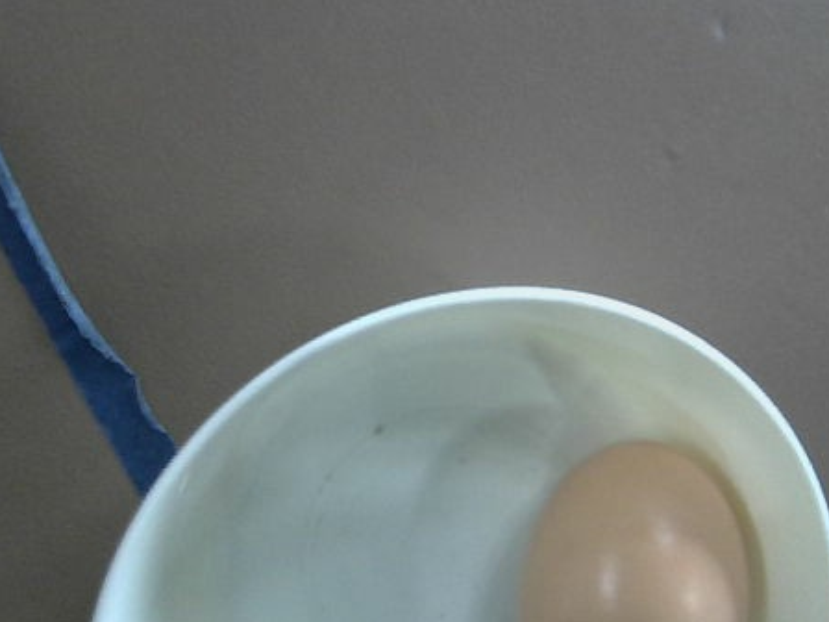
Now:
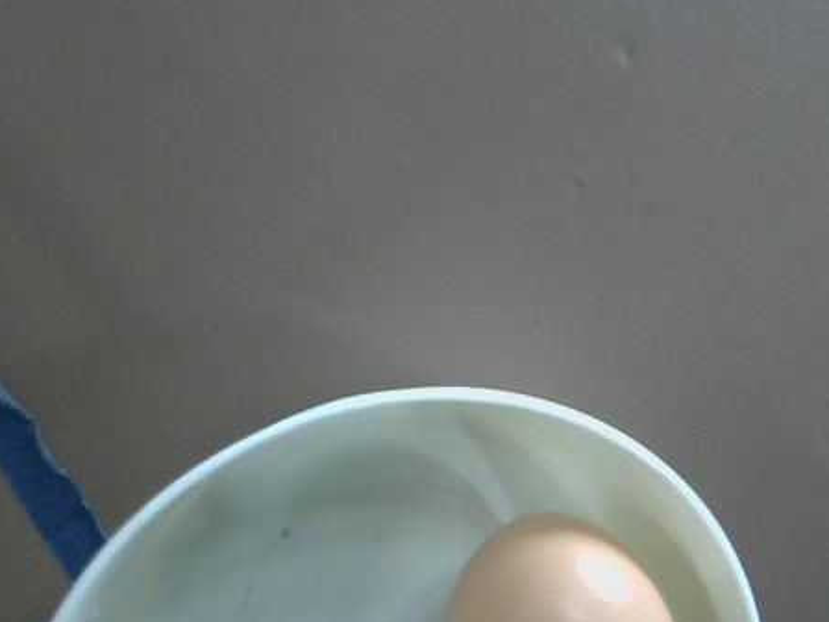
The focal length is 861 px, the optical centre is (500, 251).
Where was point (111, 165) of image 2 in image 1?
[220, 121]
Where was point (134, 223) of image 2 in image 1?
[239, 179]
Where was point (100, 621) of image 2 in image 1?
[199, 571]
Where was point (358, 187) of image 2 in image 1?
[456, 152]
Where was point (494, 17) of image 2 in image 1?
out of view
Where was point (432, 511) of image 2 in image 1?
[520, 476]
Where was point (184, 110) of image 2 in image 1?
[291, 68]
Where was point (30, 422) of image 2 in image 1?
[132, 374]
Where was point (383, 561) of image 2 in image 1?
[471, 524]
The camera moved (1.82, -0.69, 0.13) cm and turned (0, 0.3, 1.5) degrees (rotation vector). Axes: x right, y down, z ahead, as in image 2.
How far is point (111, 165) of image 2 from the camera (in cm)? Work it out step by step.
In image 1: (220, 121)
Lens distortion: small
Without the rotation = (220, 121) rotated by (0, -0.3, -1.5) degrees = (212, 128)
Disparity in x = 212 - 111 = 101 px
Pixels from centre = 212 - 500 = -288 px
Depth = (focal length * move right - pixels from centre * move ahead) / disparity = (861 * 1.82 - (-288) * 0.13) / 101 = (1567.02 - (-37.44)) / 101 = 1604.46 / 101 = 15.9 cm
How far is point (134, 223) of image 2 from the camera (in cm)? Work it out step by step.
In image 1: (239, 179)
Lens distortion: small
Without the rotation = (239, 179) rotated by (0, -0.3, -1.5) degrees = (232, 186)
Disparity in x = 232 - 134 = 98 px
Pixels from centre = 232 - 500 = -268 px
Depth = (focal length * move right - pixels from centre * move ahead) / disparity = (861 * 1.82 - (-268) * 0.13) / 98 = (1567.02 - (-34.84)) / 98 = 1601.86 / 98 = 16.3 cm
